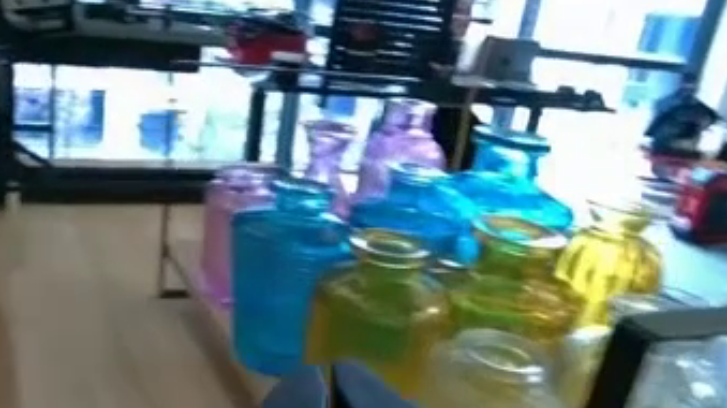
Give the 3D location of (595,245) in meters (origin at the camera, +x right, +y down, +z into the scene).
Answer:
(0.116, 0.023, 0.376)

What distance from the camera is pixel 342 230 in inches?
14.56

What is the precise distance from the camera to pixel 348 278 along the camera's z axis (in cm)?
30.3

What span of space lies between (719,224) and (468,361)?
4.58 metres

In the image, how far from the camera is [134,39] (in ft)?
3.52

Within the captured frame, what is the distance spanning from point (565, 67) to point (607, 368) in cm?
483.3

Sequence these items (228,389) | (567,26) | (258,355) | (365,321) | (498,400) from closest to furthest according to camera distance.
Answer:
1. (498,400)
2. (365,321)
3. (258,355)
4. (228,389)
5. (567,26)

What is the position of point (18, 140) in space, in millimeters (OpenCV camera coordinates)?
(-366, -69, 705)

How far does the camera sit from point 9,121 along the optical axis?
26.40 inches

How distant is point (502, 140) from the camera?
1.413ft

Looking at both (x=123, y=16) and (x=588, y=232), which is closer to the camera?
(x=588, y=232)

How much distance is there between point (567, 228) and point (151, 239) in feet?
1.31

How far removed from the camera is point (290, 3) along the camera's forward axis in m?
3.83

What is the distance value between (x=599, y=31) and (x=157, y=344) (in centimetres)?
478.2

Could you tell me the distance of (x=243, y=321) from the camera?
378 mm

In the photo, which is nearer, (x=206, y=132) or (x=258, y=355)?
(x=258, y=355)

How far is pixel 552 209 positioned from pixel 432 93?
2434 mm

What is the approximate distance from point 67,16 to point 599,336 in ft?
1.52

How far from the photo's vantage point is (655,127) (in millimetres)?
5189

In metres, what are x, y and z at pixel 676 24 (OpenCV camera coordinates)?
(2.035, -1.164, 5.086)

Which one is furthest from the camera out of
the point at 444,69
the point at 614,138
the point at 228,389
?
the point at 614,138

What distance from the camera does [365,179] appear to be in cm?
47.4

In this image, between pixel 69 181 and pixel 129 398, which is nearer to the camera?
pixel 129 398
